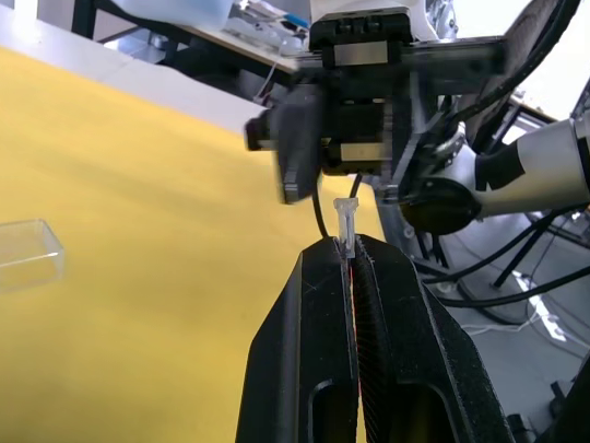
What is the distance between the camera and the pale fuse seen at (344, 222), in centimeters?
9.8cm.
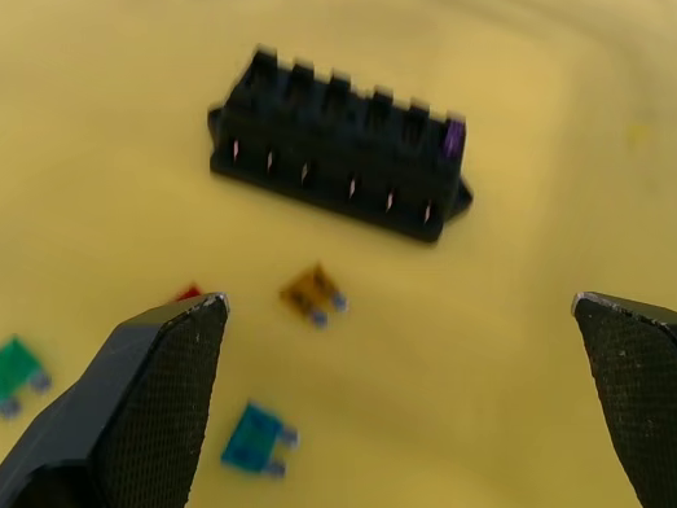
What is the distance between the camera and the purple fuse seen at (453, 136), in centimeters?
19.0cm.
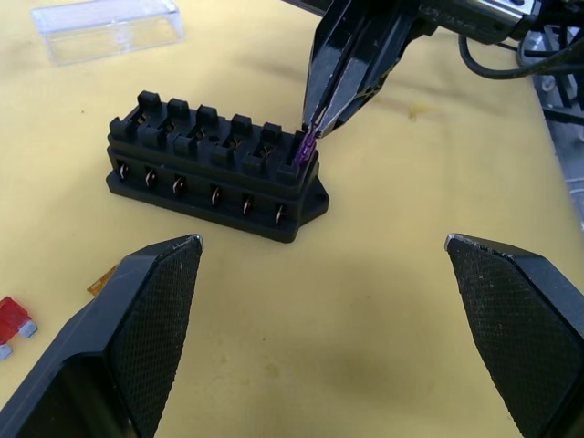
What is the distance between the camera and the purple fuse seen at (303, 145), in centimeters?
15.6cm.
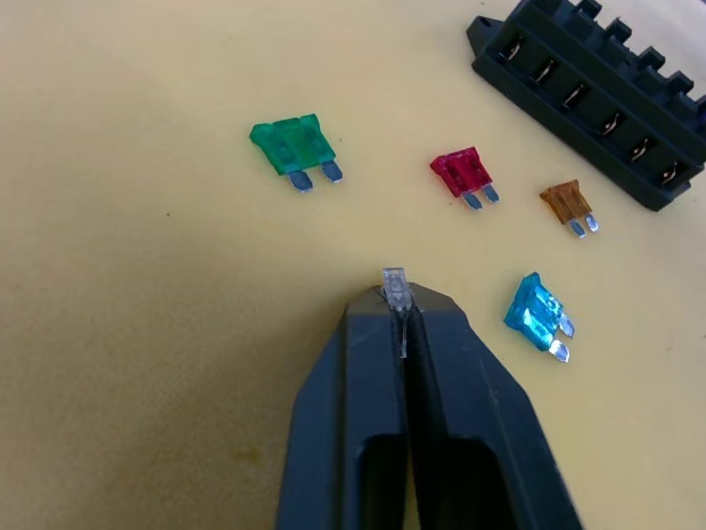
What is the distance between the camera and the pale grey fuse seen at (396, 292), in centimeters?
9.6cm.
